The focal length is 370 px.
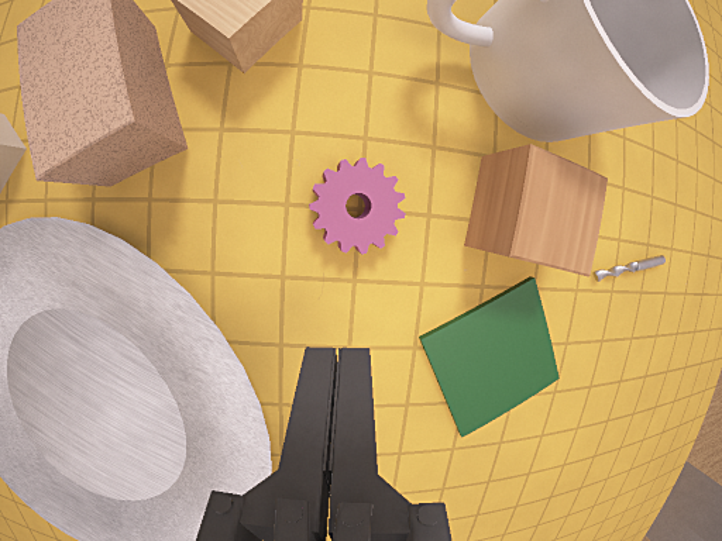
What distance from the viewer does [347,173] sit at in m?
0.146

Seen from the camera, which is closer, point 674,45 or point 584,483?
point 674,45

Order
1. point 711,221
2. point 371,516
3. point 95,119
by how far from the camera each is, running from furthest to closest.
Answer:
point 711,221 → point 95,119 → point 371,516

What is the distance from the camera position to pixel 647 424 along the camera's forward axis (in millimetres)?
230

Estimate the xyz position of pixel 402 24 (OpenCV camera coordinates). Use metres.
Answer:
(0.021, -0.121, 0.154)

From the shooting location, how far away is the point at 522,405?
0.654 feet

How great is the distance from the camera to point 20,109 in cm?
12.8

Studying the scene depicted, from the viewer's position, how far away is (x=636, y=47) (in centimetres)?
12.7

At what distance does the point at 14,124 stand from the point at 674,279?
1.455 ft

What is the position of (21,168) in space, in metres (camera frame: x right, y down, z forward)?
(-0.183, -0.055, 0.134)

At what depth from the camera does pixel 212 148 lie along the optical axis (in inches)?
5.96

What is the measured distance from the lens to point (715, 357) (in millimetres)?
239

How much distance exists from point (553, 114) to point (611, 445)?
0.254 meters

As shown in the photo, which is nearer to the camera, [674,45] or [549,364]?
[674,45]

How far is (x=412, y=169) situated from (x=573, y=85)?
0.270 ft

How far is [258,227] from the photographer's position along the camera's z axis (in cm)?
16.1

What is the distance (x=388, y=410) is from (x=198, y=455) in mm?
106
